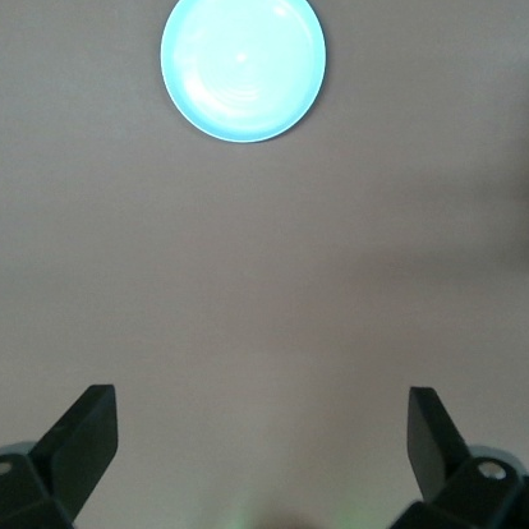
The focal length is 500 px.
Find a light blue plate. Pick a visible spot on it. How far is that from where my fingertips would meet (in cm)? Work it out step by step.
Where the fingertips would meet: pixel (261, 415), depth ≈ 16.4 cm
Light blue plate: pixel (242, 42), depth ≈ 56.1 cm
Forward = object depth − fingertip depth = 56.1 − 16.4 = 39.7 cm
Right of the fingertips ≈ -4.7 cm
Down from the fingertips ≈ -27.2 cm
Total distance = √(forward² + right² + down²) = √(39.7² + (-4.7)² + (-27.2)²) = 48.4 cm
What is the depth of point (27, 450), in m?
0.115
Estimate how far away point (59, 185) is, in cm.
60.7
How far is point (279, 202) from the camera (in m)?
0.597
